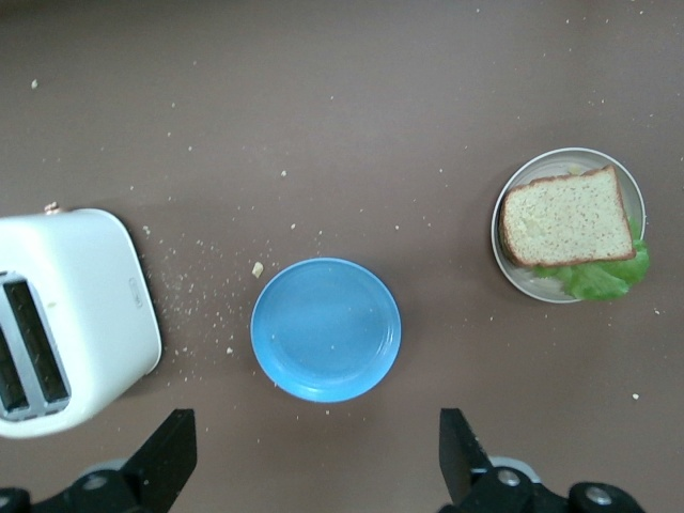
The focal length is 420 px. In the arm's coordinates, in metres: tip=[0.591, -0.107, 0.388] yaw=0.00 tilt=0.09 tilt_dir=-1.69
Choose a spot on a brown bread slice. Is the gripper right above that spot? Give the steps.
Brown bread slice: pixel (563, 218)
Spot straight below the gripper: (341, 254)
Gap right in the picture ≈ 0.269 m
Gap up in the picture ≈ 0.046 m
Picture right, in the arm's axes = (cos(yaw), sin(yaw)) = (cos(0.00), sin(0.00)) = (1.000, 0.000)
Picture up, in the arm's axes = (-sin(yaw), cos(yaw)) = (0.000, 1.000)
Move = gap right · picture right + gap up · picture up = 0.269 · (1.000, 0.000) + 0.046 · (0.000, 1.000) = (0.269, 0.046) m
New position = tip + move = (0.591, -0.107) + (0.269, 0.046) = (0.860, -0.061) m
Distance to move = √(0.269² + 0.046²) = 0.273 m
Lined up (within 0.02 m)? 0.273 ≥ 0.02, so no
